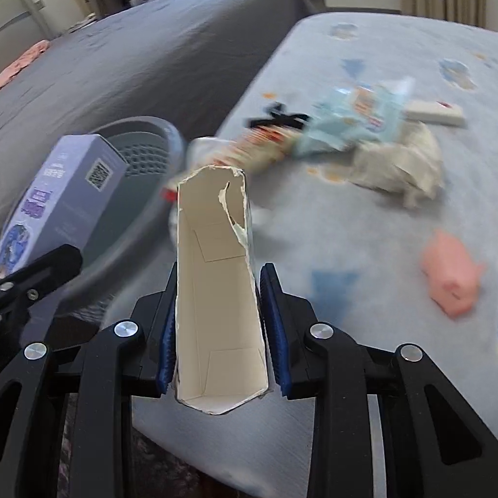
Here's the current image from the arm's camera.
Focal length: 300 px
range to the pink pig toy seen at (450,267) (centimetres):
13.3
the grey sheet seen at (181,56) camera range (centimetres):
57.4
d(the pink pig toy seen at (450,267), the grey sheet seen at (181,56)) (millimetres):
604
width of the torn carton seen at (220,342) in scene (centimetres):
2.5
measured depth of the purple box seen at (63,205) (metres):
0.141
